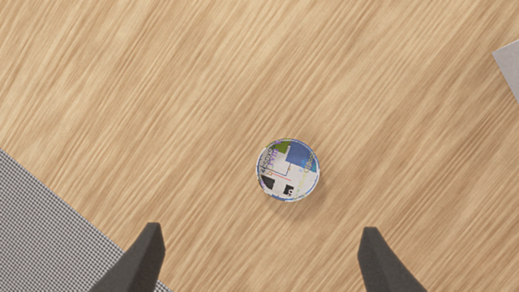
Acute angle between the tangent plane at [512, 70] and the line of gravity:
0 degrees
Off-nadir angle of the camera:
8 degrees
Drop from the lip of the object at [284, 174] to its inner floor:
1.0 centimeters
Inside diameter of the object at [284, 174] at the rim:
5.7 centimeters
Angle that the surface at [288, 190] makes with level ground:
0 degrees
